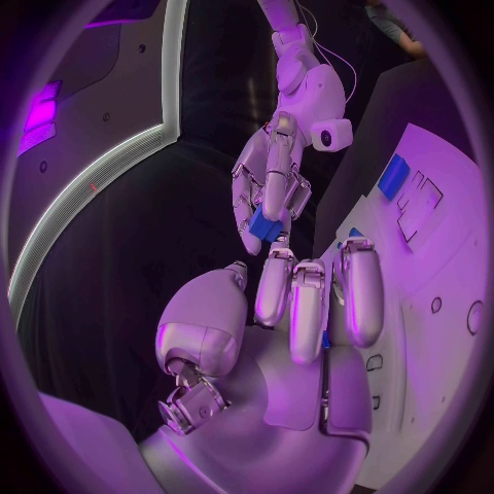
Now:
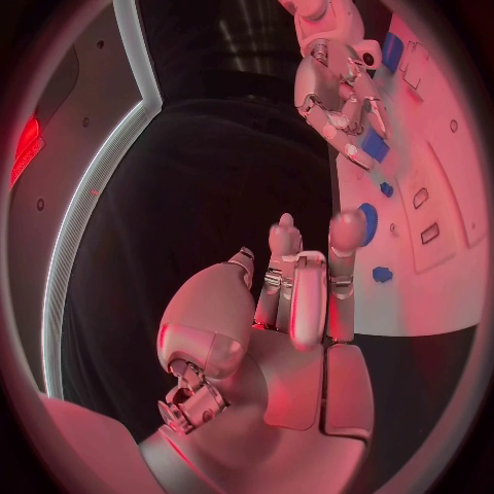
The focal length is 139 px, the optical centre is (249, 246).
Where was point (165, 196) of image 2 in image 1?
[154, 232]
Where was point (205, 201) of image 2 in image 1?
[189, 256]
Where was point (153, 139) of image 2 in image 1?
[161, 167]
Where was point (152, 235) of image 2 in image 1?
[133, 265]
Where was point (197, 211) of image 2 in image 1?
[179, 263]
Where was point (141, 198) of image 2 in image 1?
[133, 221]
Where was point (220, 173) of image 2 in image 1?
[210, 234]
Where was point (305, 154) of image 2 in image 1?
[294, 239]
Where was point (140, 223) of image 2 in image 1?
[125, 247]
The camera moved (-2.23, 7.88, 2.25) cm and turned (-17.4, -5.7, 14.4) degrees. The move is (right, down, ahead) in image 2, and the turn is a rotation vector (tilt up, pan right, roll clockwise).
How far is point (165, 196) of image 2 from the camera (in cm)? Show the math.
Match in image 1: (154, 232)
Lens distortion: too large to triangulate
Depth by eye ≈ 65.0 cm
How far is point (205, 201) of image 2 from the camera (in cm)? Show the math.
Match in image 1: (189, 256)
Lens distortion: too large to triangulate
Depth by eye ≈ 62.0 cm
